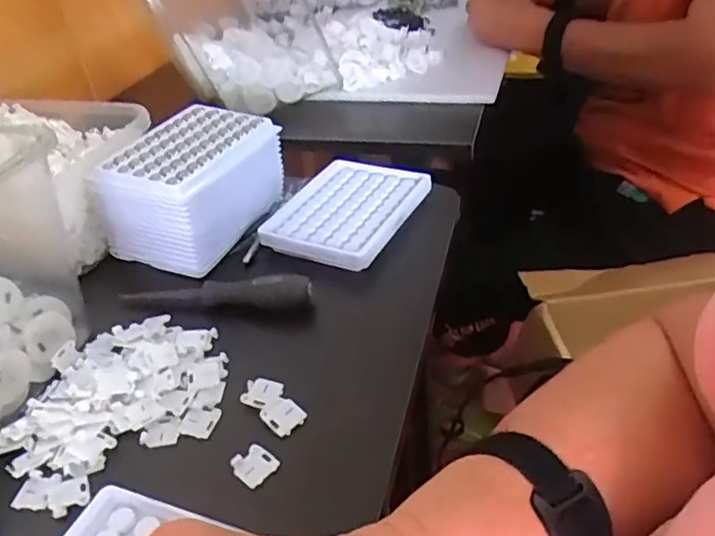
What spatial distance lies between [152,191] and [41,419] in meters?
0.167

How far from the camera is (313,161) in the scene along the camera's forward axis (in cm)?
67.8

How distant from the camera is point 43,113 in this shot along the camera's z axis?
0.569 meters

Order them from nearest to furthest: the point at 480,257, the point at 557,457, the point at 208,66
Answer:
the point at 557,457 → the point at 208,66 → the point at 480,257

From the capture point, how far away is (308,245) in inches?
18.22

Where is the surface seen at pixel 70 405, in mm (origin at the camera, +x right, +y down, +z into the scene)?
(-169, 81, 353)

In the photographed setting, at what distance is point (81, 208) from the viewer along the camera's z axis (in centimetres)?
46.6

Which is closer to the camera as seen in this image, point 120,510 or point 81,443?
point 120,510

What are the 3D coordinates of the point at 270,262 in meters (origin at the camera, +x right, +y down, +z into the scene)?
(-0.071, -0.005, 0.487)

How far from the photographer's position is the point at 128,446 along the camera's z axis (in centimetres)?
34.3

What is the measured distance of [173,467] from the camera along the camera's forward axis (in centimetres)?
33.1

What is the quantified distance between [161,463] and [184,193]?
18.4 cm

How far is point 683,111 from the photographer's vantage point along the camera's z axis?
29.02 inches

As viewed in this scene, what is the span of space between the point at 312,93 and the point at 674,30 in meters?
0.400

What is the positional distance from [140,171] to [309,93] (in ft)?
1.005

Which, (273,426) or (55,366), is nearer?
(273,426)

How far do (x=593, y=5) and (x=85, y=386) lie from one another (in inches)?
39.26

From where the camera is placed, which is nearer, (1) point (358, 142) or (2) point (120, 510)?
(2) point (120, 510)

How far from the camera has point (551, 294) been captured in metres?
0.697

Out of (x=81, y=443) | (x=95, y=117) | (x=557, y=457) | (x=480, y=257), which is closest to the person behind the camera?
(x=557, y=457)

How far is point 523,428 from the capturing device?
276mm

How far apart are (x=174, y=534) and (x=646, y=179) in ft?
2.448

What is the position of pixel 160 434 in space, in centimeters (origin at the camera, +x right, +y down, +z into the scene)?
(-11.4, 9.6, 34.8)
